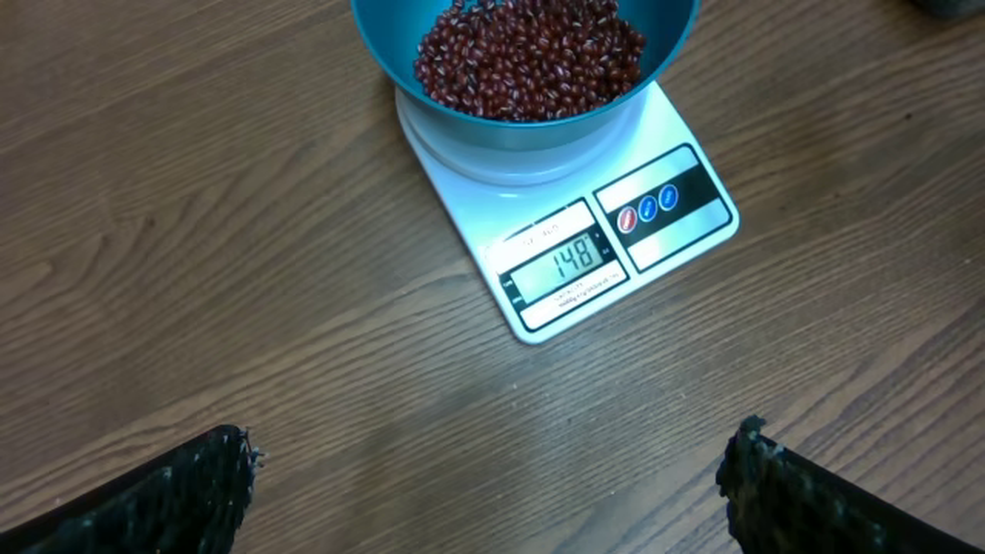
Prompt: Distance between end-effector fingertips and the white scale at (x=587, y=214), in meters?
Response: 0.219

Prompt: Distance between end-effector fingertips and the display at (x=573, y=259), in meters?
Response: 0.207

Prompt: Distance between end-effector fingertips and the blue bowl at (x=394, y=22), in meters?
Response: 0.248

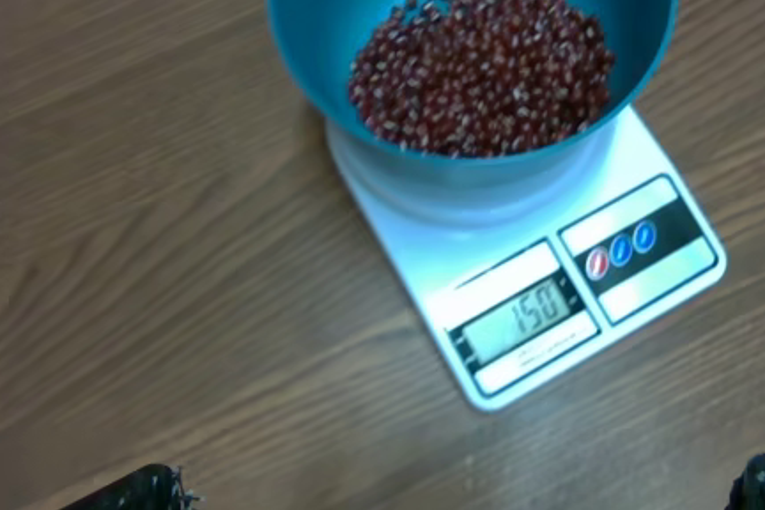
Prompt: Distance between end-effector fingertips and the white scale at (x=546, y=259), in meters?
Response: 0.206

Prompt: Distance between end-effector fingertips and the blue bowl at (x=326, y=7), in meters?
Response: 0.251

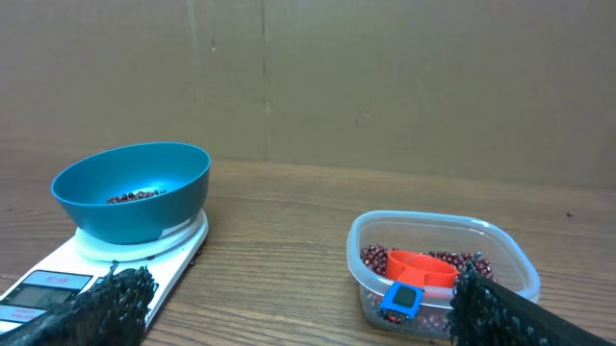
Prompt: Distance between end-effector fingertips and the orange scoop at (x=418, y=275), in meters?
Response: 0.195

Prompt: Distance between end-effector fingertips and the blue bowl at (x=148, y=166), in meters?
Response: 0.415

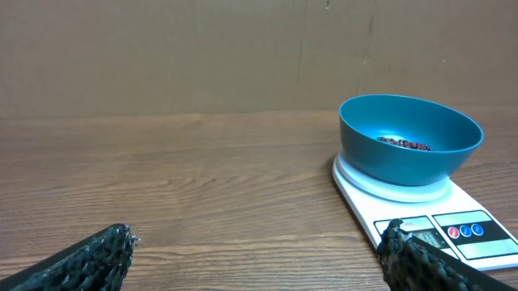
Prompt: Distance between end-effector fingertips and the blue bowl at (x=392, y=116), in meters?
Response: 0.390

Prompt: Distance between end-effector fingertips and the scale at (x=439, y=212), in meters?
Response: 0.295

